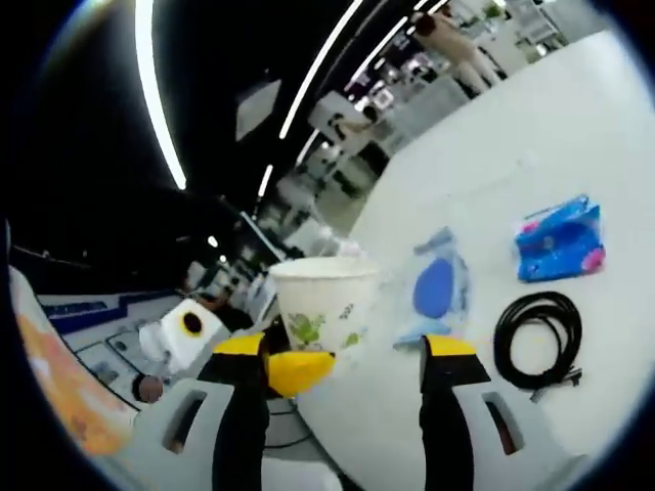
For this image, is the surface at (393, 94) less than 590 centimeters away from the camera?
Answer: Yes
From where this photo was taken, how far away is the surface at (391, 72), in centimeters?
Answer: Approximately 252.4 centimeters
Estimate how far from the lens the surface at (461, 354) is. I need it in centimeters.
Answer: Approximately 7.7 centimeters
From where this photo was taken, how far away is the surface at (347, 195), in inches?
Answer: Approximately 180.1 inches
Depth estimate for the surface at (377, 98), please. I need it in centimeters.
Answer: Approximately 303.6 centimeters
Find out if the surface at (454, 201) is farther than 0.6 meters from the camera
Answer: No
